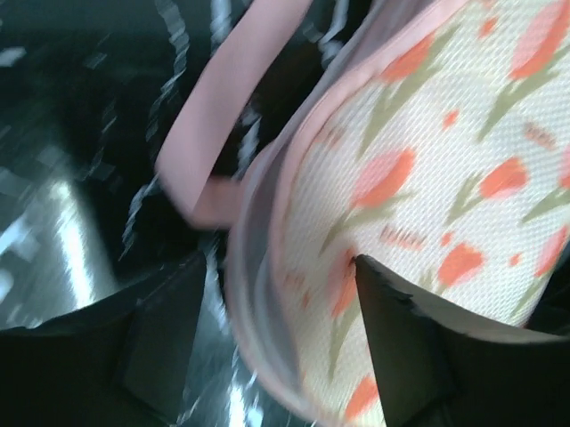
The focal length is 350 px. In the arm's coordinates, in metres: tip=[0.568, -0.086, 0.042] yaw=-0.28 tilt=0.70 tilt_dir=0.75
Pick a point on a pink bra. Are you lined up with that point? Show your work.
Pink bra: pixel (422, 159)
Where the gripper would land, going straight down: (281, 261)
Gap right in the picture: about 0.050 m
Gap up in the picture: about 0.044 m
Picture right, in the arm's axes = (cos(yaw), sin(yaw)) = (cos(-0.28), sin(-0.28)) = (0.961, -0.276)
Picture up, in the arm's axes = (-sin(yaw), cos(yaw)) = (0.276, 0.961)
Move = gap right * picture right + gap up * picture up = 0.050 * (0.961, -0.276) + 0.044 * (0.276, 0.961) = (0.060, 0.028) m
Goal = tip + move = (0.568, -0.086) + (0.060, 0.028) = (0.628, -0.058) m
Distance to move = sqrt(0.060^2 + 0.028^2) = 0.066 m
Lined up (within 0.02 m)? 0.066 >= 0.02, so no
